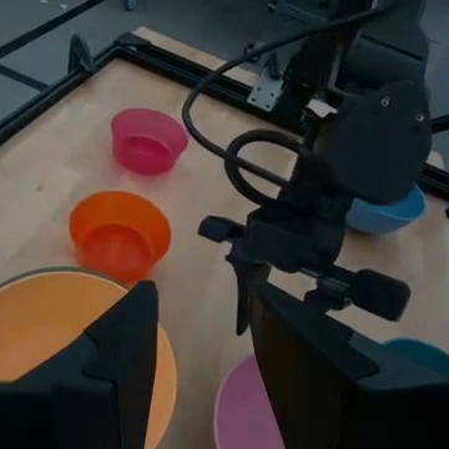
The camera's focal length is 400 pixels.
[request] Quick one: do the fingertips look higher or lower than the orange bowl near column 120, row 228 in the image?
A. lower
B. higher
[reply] A. lower
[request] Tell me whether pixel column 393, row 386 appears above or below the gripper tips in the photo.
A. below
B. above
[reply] A. below
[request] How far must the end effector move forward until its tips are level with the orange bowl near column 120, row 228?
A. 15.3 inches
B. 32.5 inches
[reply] A. 15.3 inches
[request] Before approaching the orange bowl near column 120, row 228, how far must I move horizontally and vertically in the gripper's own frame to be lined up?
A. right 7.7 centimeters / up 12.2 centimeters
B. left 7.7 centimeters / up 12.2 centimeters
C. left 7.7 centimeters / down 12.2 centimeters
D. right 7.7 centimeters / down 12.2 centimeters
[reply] C. left 7.7 centimeters / down 12.2 centimeters
